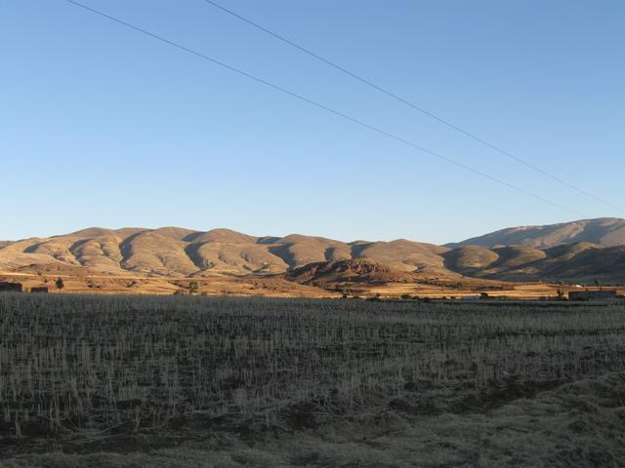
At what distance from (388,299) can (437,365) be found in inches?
1677

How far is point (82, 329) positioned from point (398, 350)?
41.9 feet

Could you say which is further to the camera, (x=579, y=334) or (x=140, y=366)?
(x=579, y=334)

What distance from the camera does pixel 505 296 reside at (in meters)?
70.9

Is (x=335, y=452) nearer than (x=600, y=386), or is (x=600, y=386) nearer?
(x=335, y=452)

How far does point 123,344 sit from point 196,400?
29.4 ft

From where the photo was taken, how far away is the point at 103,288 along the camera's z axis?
7675cm

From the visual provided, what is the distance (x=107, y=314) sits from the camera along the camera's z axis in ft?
102

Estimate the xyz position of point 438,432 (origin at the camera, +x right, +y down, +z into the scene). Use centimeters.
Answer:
(220, 345, 1089)

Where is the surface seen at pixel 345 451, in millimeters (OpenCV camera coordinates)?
(498, 3322, 9539)

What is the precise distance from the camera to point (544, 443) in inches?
396

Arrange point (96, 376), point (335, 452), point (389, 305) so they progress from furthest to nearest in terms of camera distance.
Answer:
1. point (389, 305)
2. point (96, 376)
3. point (335, 452)

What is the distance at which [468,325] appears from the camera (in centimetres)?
3253

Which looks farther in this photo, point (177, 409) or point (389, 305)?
point (389, 305)

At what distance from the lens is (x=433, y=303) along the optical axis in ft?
169

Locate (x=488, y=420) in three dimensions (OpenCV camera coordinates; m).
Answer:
(3.30, 3.50, 11.73)

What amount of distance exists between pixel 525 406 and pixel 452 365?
17.1 feet

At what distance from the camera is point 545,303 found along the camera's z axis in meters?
53.1

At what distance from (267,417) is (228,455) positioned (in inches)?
89.0

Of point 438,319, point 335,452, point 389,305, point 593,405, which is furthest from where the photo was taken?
point 389,305

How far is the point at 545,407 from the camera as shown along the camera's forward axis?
41.7 ft

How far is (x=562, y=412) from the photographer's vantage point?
1221cm

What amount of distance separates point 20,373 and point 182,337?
28.8 feet
